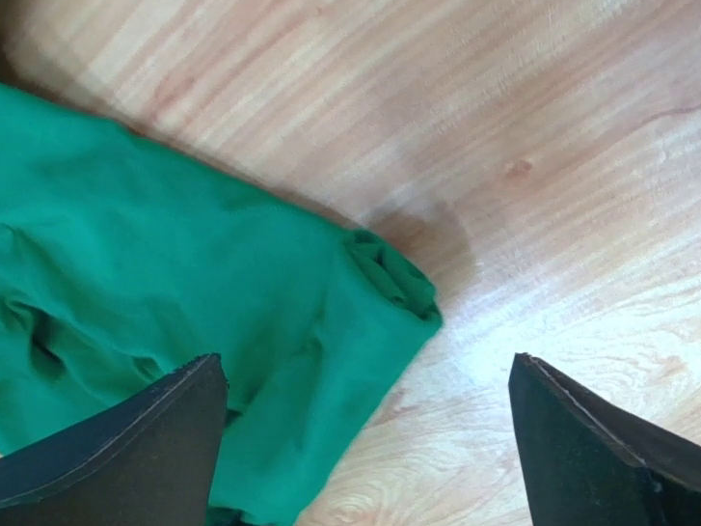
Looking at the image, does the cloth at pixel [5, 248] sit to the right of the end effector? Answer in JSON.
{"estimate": false}

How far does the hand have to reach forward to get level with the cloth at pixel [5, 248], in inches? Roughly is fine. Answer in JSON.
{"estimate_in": 5}

